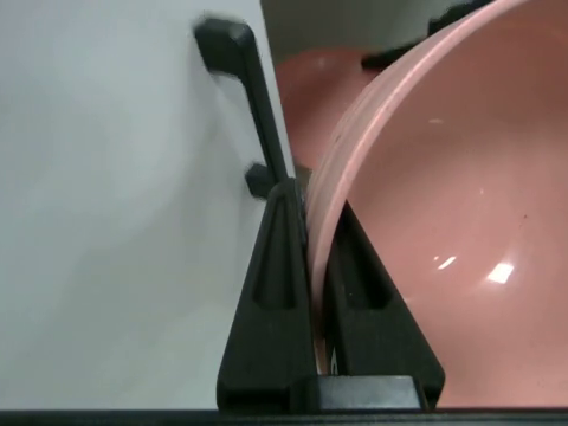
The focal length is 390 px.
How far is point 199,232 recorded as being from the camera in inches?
7.18

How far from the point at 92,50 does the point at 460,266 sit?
0.531 ft

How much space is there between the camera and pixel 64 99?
0.362ft

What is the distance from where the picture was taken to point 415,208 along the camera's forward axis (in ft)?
0.53

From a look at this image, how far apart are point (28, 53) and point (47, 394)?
0.369 feet

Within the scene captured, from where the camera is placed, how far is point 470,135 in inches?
6.06

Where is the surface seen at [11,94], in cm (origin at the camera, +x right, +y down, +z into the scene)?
(-6.9, -3.0, 9.8)

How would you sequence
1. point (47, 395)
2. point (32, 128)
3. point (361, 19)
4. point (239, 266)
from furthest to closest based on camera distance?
point (361, 19)
point (239, 266)
point (47, 395)
point (32, 128)

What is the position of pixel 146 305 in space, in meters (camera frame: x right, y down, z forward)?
(-0.058, 0.040, 0.166)

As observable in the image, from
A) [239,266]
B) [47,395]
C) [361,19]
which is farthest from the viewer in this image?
[361,19]

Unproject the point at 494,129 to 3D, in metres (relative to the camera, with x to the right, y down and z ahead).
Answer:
(0.082, -0.032, 0.153)

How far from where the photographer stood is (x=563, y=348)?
15.6 cm

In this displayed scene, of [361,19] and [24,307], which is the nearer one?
[24,307]

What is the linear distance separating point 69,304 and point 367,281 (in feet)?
0.34

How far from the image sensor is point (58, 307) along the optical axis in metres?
0.13

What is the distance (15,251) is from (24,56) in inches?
2.11

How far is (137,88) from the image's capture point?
13.0 centimetres

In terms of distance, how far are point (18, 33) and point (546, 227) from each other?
196 millimetres

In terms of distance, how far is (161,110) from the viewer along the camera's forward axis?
14.2cm

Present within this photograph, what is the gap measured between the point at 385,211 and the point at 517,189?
0.06 m

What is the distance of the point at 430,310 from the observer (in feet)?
0.55

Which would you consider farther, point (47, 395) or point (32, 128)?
point (47, 395)
